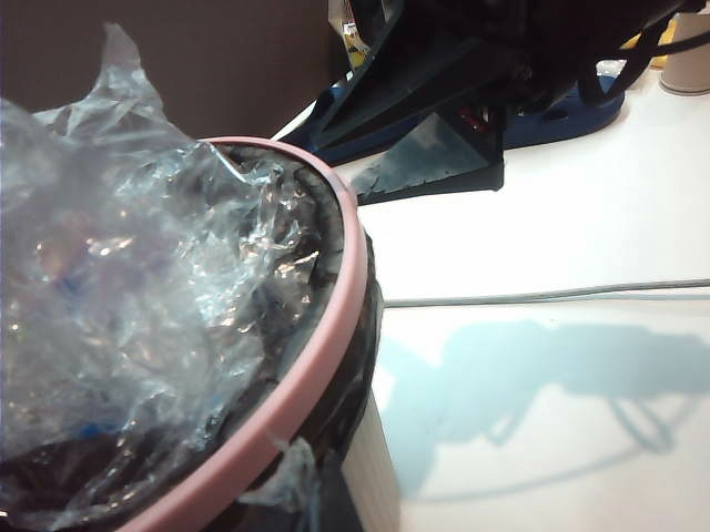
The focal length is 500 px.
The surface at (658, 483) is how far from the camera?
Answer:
Around 35.0 cm
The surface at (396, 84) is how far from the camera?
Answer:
Around 20.3 cm
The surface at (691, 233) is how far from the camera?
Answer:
Around 50.4 cm
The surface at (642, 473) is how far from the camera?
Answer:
Around 35.7 cm
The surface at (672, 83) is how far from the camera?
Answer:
Around 68.8 cm
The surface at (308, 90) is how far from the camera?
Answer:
Around 85.2 cm
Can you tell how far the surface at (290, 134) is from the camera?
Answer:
Around 75.4 cm
